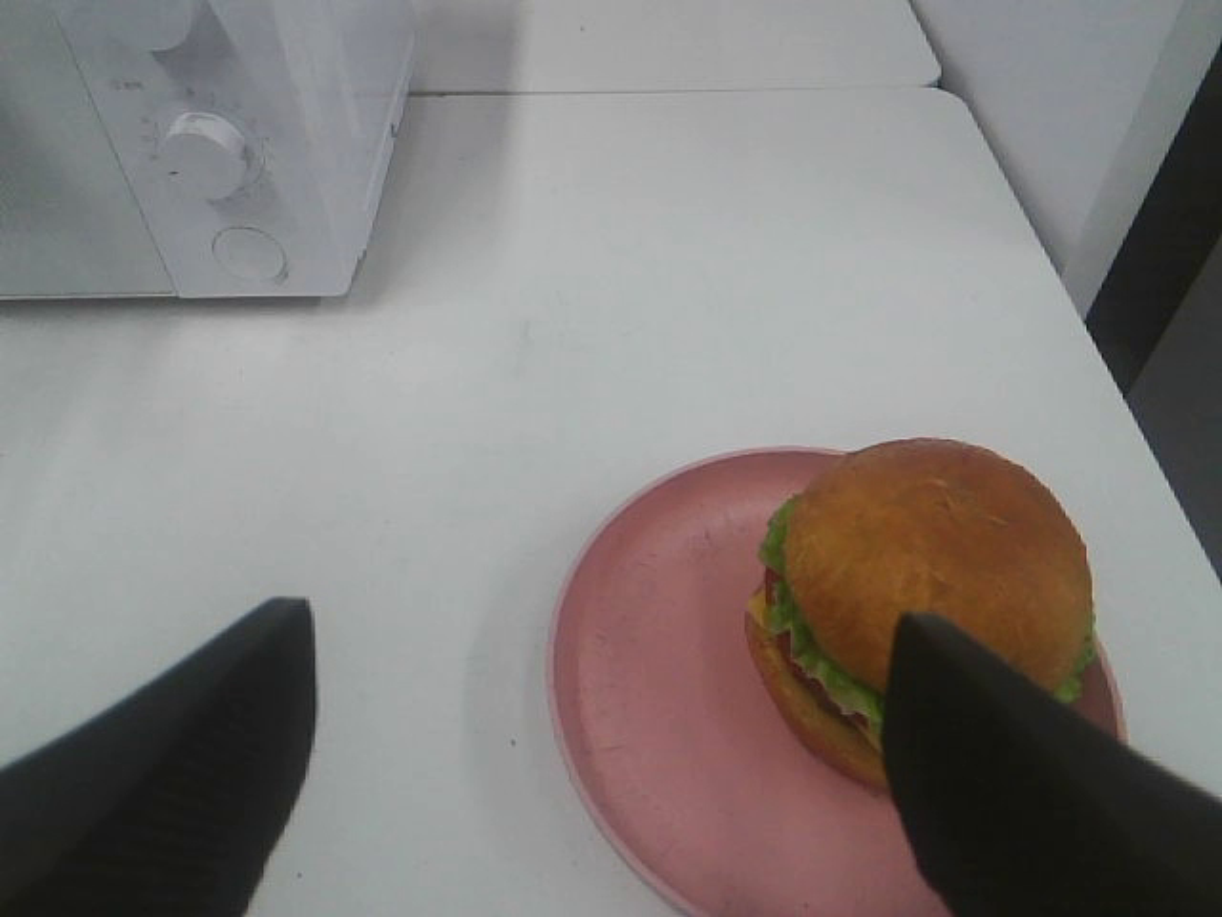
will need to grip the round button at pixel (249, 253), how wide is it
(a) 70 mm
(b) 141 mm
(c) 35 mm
(c)
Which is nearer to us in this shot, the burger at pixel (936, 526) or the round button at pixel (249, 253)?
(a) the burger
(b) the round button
(a)
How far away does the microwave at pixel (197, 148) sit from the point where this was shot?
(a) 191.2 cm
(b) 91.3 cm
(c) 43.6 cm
(c)
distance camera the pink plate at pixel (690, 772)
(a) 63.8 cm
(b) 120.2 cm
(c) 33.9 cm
(c)
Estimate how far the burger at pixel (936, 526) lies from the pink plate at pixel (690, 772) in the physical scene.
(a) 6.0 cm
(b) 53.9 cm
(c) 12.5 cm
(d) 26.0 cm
(c)
